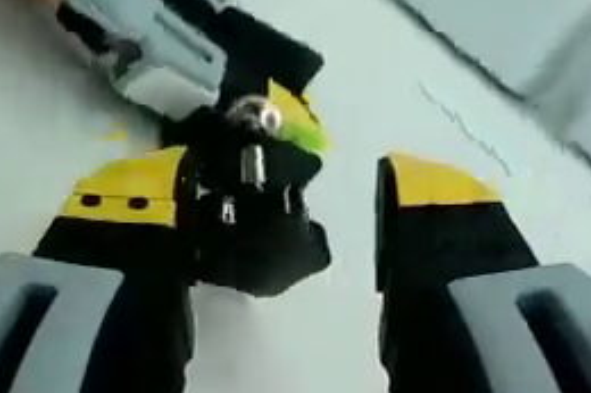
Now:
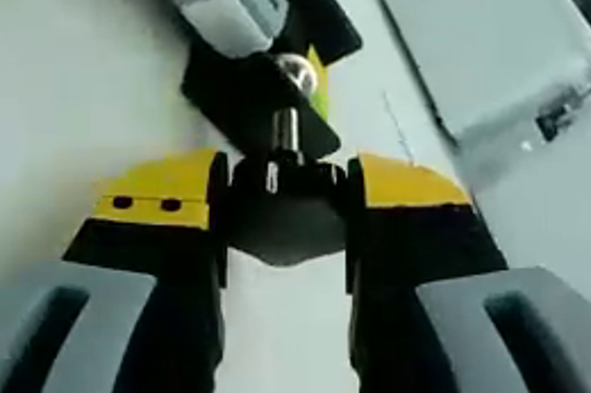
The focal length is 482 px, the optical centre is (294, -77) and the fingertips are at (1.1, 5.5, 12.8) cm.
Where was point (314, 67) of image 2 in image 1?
[278, 100]
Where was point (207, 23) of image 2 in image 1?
[149, 98]
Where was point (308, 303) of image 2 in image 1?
[328, 310]
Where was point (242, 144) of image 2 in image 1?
[215, 177]
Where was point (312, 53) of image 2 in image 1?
[274, 87]
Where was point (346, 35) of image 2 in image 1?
[302, 59]
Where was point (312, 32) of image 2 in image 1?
[266, 68]
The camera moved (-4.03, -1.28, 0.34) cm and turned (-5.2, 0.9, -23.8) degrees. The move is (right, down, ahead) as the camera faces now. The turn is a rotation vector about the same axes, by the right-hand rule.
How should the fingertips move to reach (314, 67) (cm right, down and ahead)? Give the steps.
In image 1: (278, 100)
Lens distortion: small
Corrected for the turn = (278, 100) rotated by (5.2, -0.9, 23.8) degrees = (212, 31)
Shift in x = 212 - 314 = -102 px
Pixels from centre = 212 - 294 = -82 px
Depth = (focal length · move right - pixels from centre · move ahead) / shift = (482 · (-4.03) - (-82) · 0.34) / (-102) = (-1942.46 - (-27.88)) / (-102) = -1914.58 / (-102) = 18.8 cm
Right of the camera = (x - centre x) · depth / focal length = (314 - 294) · 18.8 / 482 = 0.8 cm
Down from the camera = (y - centre y) · depth / focal length = (67 - (-77)) · 18.8 / 482 = 5.6 cm
Offset = (right, down, depth) - fingertips = (0.8, 5.6, 18.8) - (1.1, 5.5, 12.8) = (-0.3, 0.1, 6.0) cm
Between the fingers? no
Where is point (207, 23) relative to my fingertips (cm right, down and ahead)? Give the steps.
In image 1: (149, 98)
Lens distortion: too large to triangulate
Estimated depth ≈ 15.6 cm
Right of the camera = (x - centre x) · depth / focal length = (207 - 294) · 15.6 / 482 = -2.8 cm
Down from the camera = (y - centre y) · depth / focal length = (23 - (-77)) · 15.6 / 482 = 3.2 cm
Offset = (right, down, depth) - fingertips = (-2.8, 3.2, 15.6) - (1.1, 5.5, 12.8) = (-3.9, -2.3, 2.8) cm
Between the fingers? no
